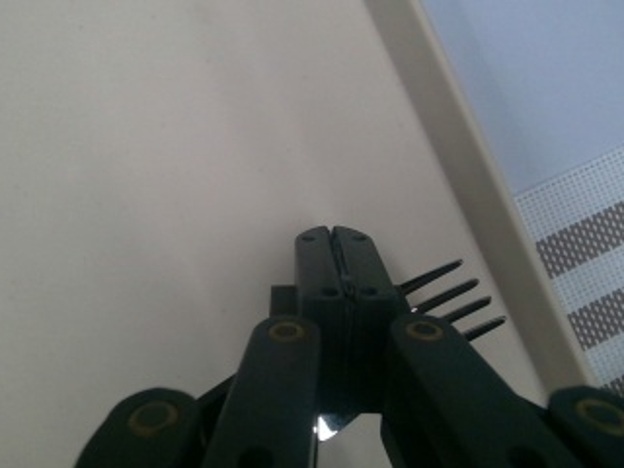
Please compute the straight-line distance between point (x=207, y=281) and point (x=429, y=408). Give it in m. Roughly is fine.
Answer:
about 0.07 m
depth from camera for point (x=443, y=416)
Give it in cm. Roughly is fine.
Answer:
about 5 cm
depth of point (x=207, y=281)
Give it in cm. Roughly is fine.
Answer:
about 11 cm
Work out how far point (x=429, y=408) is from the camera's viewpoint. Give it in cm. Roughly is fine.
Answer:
about 6 cm
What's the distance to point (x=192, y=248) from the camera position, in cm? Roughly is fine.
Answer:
about 11 cm
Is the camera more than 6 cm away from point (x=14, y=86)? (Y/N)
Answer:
Y
